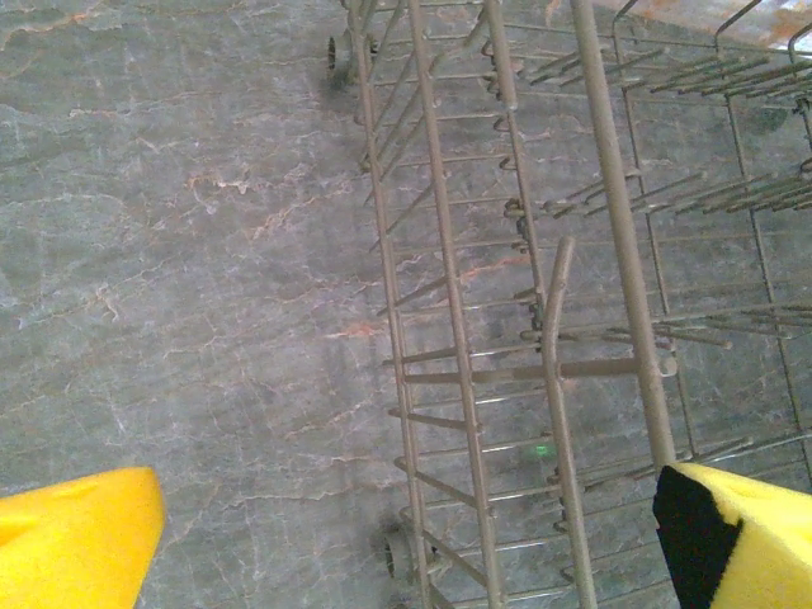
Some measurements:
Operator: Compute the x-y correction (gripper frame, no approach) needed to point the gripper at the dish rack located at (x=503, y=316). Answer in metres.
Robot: Right: 0.071 m; down: 0.097 m
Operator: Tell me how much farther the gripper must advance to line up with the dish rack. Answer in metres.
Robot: 0.262 m
